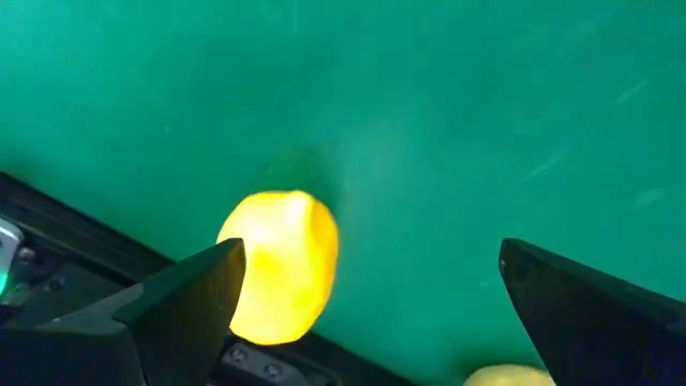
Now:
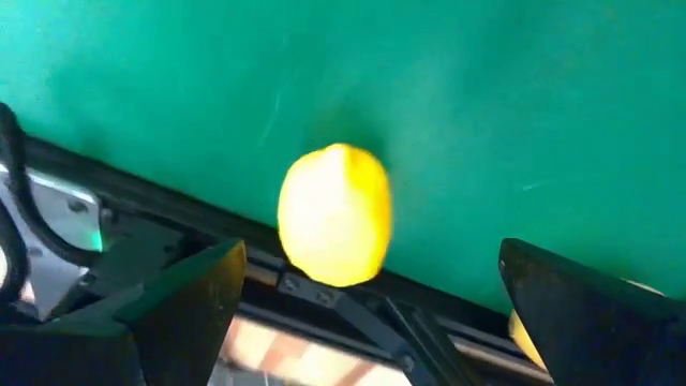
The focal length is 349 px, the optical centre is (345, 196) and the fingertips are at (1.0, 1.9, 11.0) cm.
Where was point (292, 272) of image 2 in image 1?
[240, 342]
